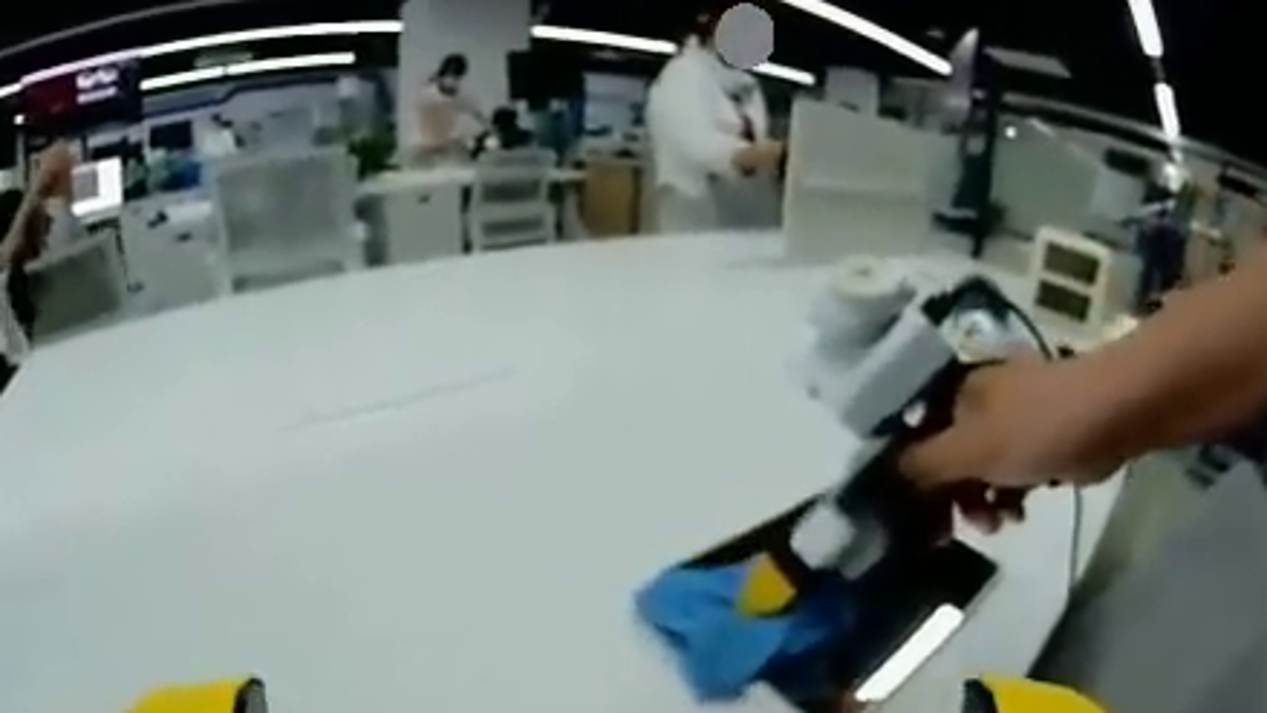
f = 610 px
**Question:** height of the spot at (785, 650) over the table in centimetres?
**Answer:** 2.0 cm.

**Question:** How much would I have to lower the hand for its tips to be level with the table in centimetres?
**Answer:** 17.9 cm.

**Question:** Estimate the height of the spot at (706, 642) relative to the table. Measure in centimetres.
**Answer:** 2.0 cm.

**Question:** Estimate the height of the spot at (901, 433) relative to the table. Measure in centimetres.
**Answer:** 15.1 cm.

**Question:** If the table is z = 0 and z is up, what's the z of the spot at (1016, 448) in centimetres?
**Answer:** 16.6 cm.

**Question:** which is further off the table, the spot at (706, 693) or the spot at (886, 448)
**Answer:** The spot at (886, 448).

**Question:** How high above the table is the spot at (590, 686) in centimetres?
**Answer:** 0.0 cm.

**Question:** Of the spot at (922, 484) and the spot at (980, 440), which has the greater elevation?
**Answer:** The spot at (980, 440).

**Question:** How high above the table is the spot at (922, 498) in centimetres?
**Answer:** 12.4 cm.

